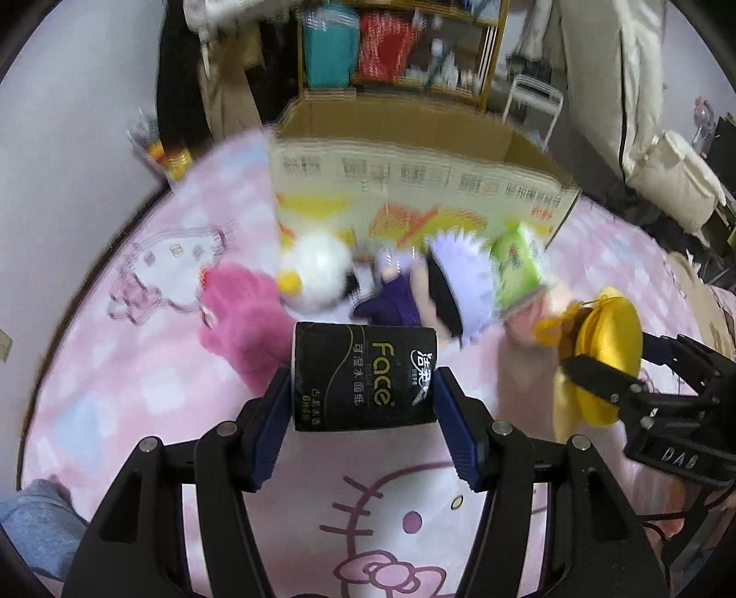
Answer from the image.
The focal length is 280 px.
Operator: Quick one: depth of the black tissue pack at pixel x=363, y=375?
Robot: Close to 113 millimeters.
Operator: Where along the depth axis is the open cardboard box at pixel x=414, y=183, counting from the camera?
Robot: I'd estimate 181 millimeters.
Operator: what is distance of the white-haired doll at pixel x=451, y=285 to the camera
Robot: Maybe 191 millimeters.
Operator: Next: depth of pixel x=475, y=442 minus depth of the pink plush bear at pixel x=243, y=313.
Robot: That's about -109 millimeters.
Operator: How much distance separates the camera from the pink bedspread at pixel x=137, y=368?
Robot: 183 millimeters.
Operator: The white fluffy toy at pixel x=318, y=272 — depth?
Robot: That's 195 millimeters.
